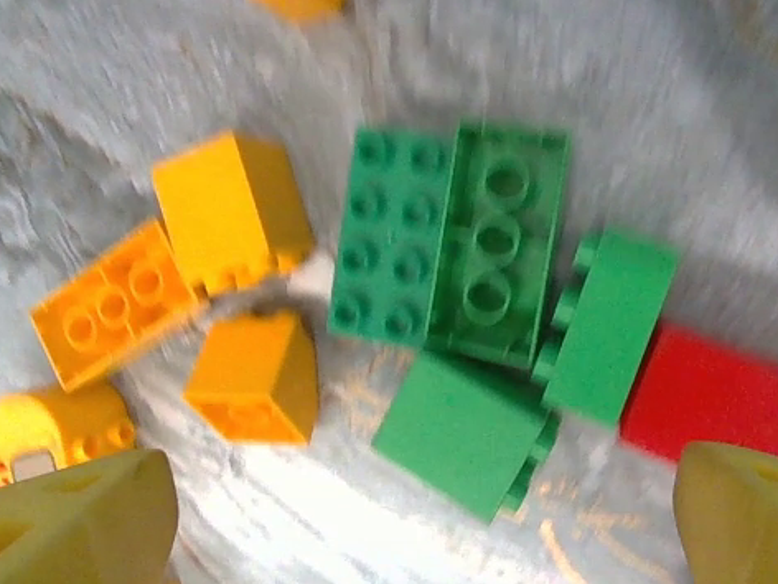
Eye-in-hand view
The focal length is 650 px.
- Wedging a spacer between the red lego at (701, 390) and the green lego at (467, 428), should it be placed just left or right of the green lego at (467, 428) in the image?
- Right
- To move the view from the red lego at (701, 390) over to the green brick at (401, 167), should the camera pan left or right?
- Left
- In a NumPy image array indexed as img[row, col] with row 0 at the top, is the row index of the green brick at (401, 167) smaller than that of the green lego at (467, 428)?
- Yes
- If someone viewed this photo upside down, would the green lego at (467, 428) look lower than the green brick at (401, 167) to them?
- No
